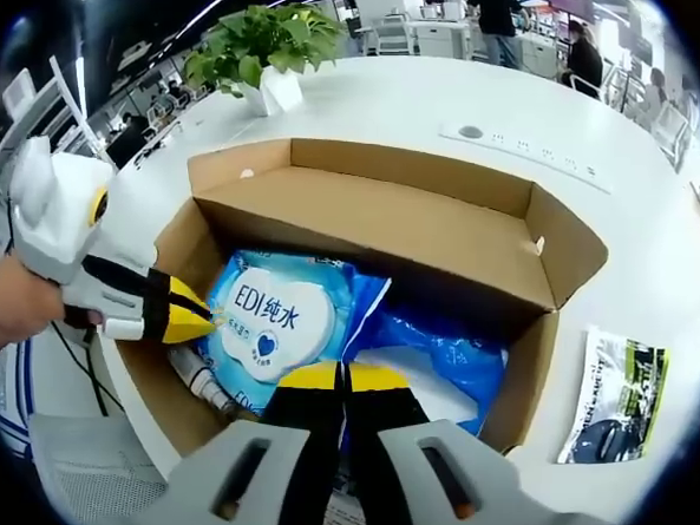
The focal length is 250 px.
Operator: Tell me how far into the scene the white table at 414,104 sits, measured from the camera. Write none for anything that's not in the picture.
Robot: The white table at 414,104 sits about 39.6 centimeters away.
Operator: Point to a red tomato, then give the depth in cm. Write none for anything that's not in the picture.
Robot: none
